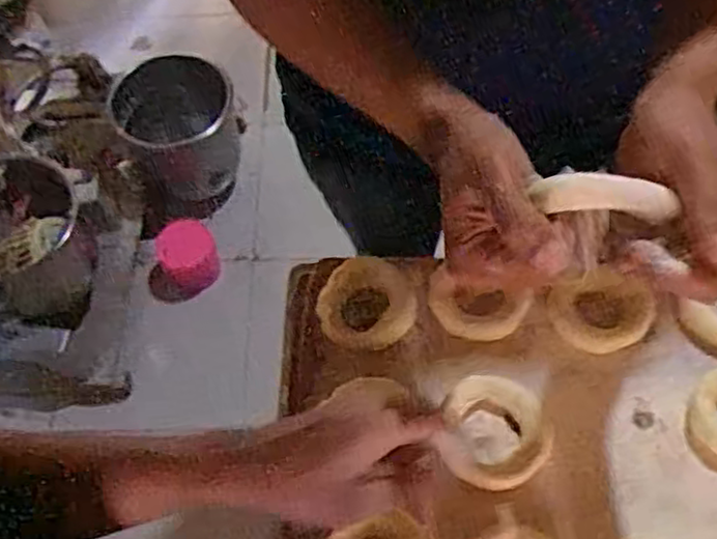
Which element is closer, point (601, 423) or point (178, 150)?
point (601, 423)

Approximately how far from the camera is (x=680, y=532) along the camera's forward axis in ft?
1.684

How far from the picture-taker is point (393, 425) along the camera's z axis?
0.444 metres

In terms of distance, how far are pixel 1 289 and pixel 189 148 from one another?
0.475 meters

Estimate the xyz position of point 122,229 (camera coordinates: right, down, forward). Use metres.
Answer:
(-0.511, -0.087, 1.595)

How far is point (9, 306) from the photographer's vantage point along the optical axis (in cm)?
140.2

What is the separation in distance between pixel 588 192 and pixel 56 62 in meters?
1.535

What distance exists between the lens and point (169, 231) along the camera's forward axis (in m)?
1.630

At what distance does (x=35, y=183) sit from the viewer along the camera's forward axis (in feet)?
4.487

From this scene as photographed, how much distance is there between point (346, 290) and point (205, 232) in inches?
43.14

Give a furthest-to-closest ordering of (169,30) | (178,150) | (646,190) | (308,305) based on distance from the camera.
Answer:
1. (169,30)
2. (178,150)
3. (308,305)
4. (646,190)

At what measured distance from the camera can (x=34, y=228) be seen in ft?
4.524

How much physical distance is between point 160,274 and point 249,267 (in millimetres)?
196

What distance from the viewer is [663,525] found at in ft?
1.693

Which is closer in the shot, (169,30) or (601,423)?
(601,423)

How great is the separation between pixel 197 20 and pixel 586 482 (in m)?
1.745

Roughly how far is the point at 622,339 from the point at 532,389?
0.084 metres

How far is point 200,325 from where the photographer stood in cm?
163.3

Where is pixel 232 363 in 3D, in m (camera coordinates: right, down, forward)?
(-0.281, 0.209, 1.641)

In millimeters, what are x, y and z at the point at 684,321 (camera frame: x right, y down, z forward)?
(253, 41, 572)

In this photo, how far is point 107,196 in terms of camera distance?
63.62 inches

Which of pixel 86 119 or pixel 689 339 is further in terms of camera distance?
pixel 86 119

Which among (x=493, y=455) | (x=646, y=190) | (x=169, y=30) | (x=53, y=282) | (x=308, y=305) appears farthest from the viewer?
(x=169, y=30)
